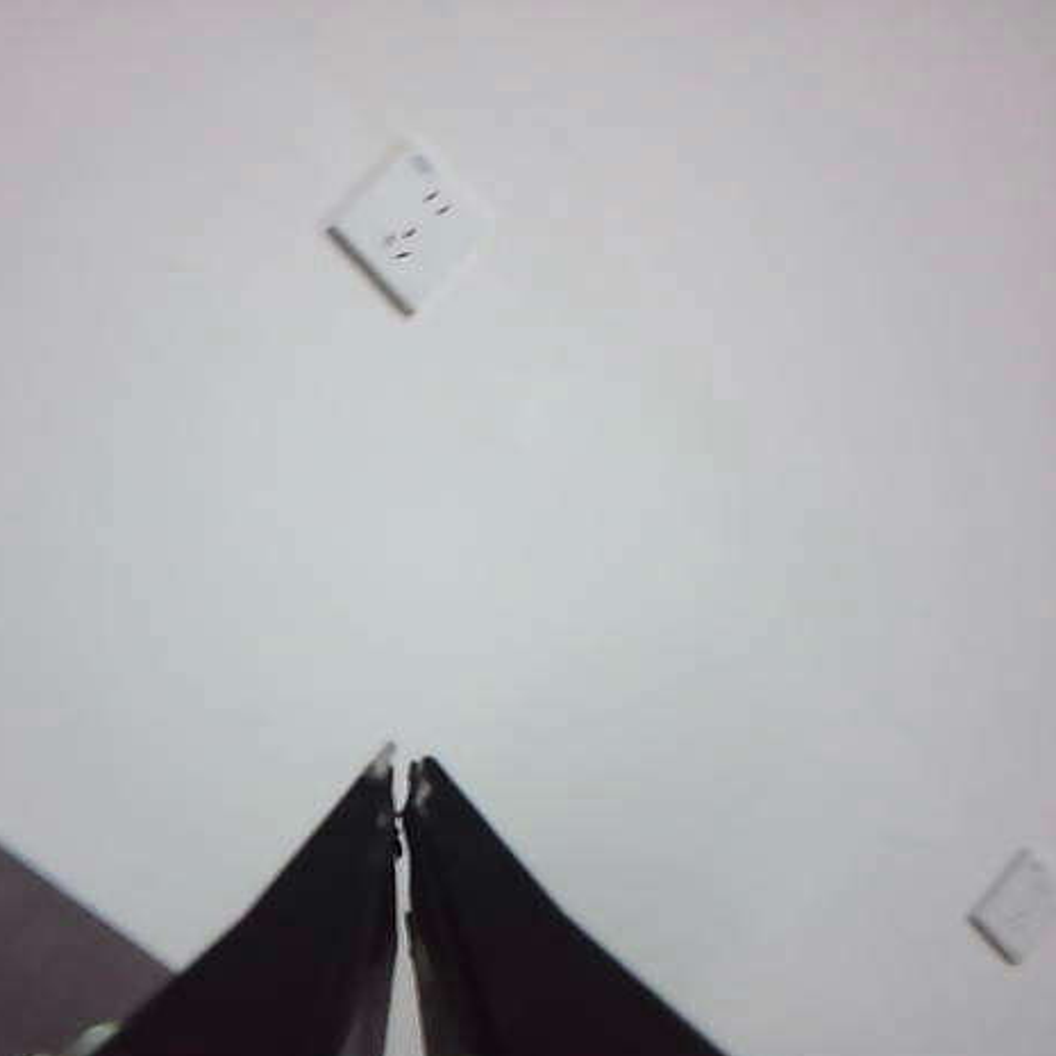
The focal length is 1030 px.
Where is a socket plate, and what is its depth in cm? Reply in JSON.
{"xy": [407, 228], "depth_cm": 77.8}
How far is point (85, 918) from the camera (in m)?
0.716
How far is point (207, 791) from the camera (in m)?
0.766
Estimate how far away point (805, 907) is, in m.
0.909
